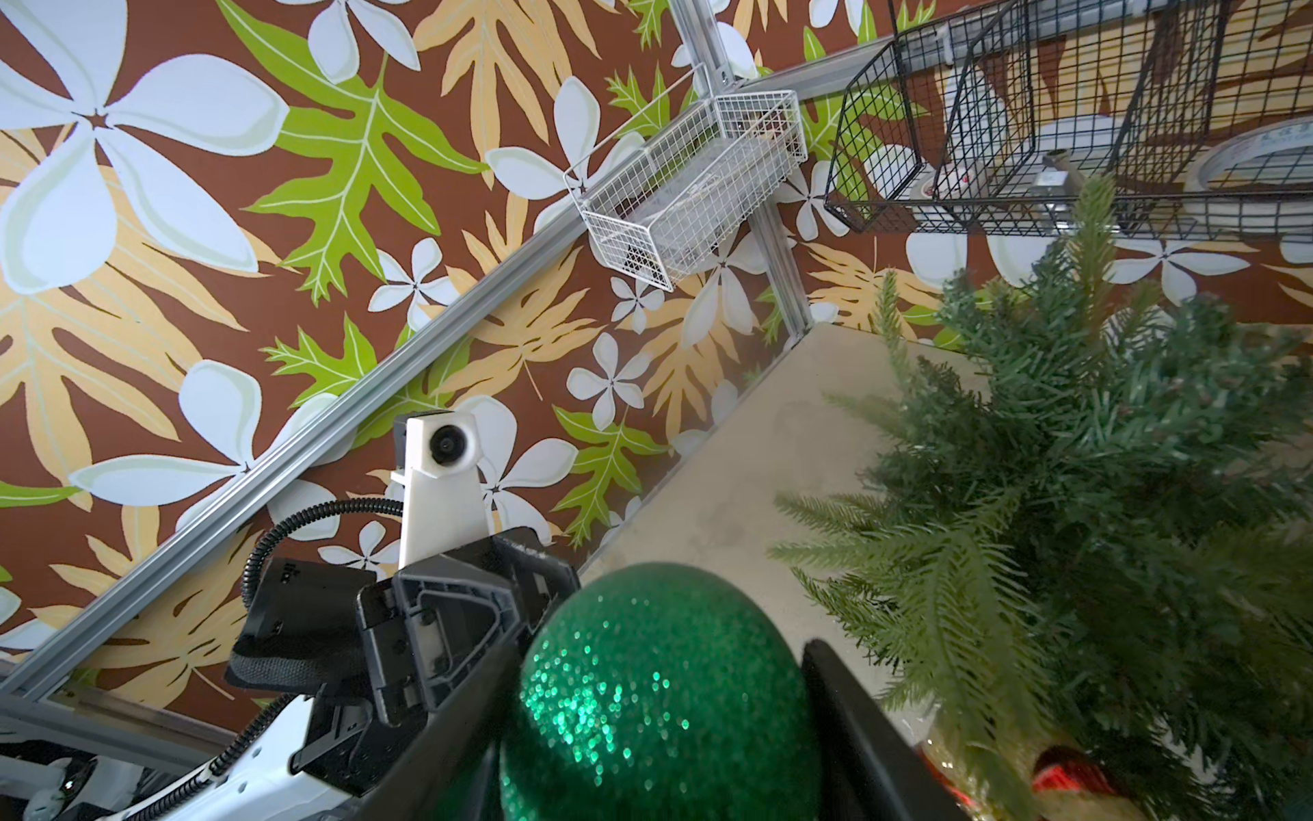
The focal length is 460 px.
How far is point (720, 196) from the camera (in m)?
0.541
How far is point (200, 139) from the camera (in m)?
0.422
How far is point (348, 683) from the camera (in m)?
0.276
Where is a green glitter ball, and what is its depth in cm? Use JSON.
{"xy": [658, 713], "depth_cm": 6.8}
